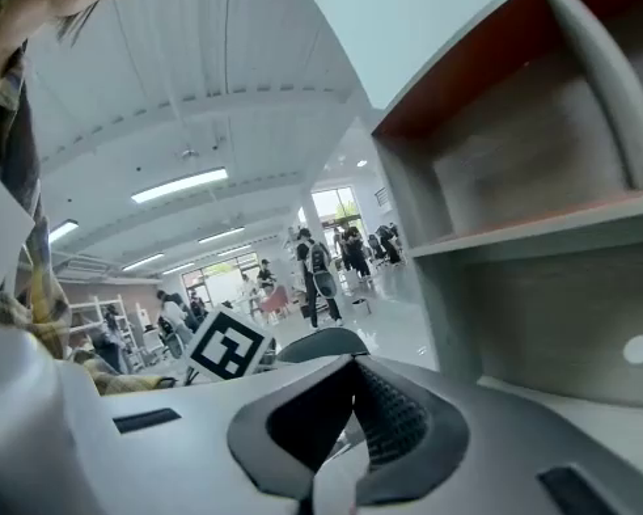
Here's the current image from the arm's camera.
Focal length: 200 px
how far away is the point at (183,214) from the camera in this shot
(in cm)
That's 322.8 cm.
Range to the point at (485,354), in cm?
Somewhere near 31.4 cm.
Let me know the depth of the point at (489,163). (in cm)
Depth: 22.5 cm.
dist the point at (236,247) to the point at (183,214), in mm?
The distance is about 1279 mm.
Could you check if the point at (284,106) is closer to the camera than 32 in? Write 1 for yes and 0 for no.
0
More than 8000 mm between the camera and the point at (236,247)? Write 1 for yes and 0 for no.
0
